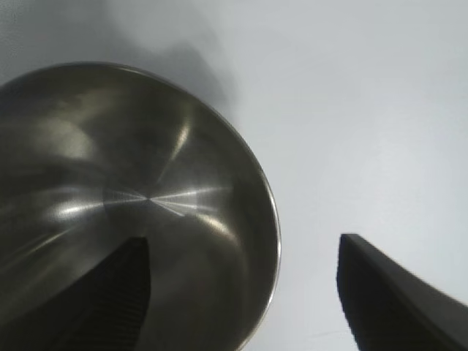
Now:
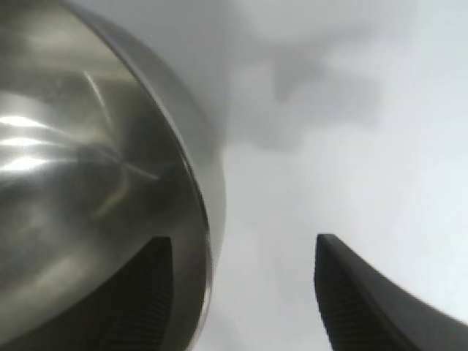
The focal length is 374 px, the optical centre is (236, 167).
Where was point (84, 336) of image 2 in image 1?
on the gripper
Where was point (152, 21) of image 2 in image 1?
out of view
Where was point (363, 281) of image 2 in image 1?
on the gripper
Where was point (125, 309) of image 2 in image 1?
on the gripper
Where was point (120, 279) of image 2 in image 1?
on the gripper
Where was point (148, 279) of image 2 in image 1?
on the gripper
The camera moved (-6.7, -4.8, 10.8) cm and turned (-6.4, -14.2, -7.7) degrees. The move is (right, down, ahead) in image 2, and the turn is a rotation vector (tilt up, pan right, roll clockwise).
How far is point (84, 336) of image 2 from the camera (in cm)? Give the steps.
Match in image 1: it moves with the camera, so can't triangulate
Depth ≈ 6.7 cm
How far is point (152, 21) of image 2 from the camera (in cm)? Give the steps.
Match in image 1: out of view, so can't triangulate
Depth ≈ 19.6 cm
